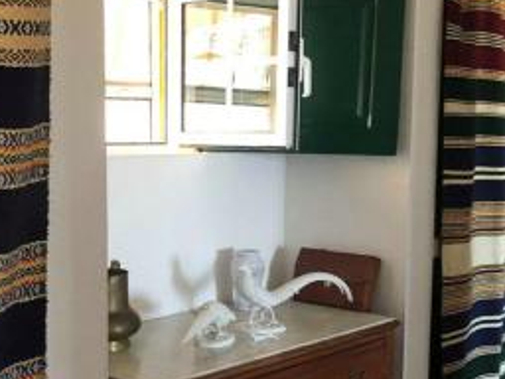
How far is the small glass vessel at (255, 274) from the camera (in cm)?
244.7
